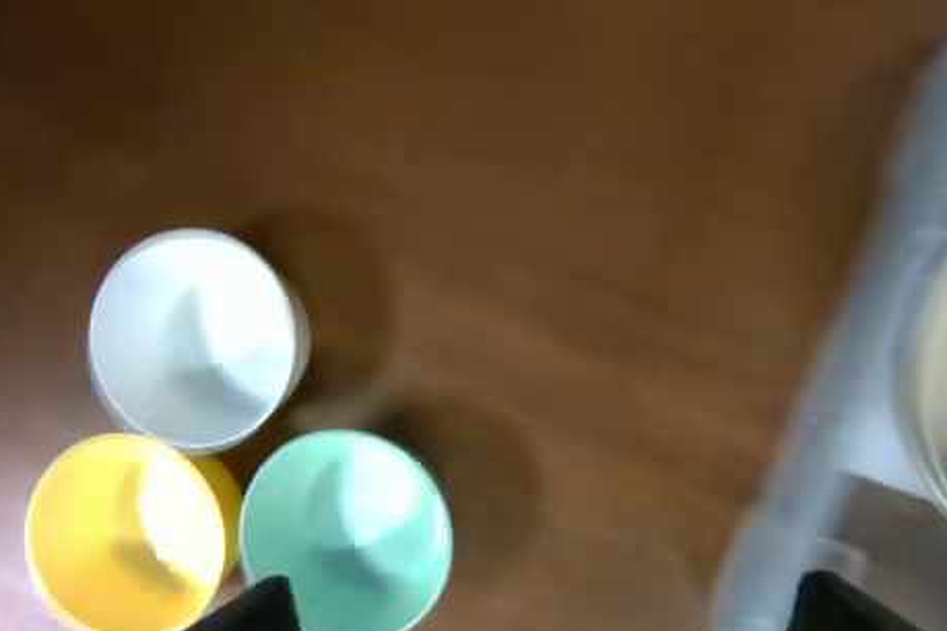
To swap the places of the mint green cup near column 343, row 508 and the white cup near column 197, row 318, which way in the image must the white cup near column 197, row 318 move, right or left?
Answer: right
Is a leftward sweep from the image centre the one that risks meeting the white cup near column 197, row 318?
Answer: yes
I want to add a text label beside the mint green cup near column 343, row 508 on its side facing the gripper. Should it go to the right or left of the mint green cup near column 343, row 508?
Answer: right
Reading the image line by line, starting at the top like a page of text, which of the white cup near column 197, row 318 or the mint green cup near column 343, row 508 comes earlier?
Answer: the white cup
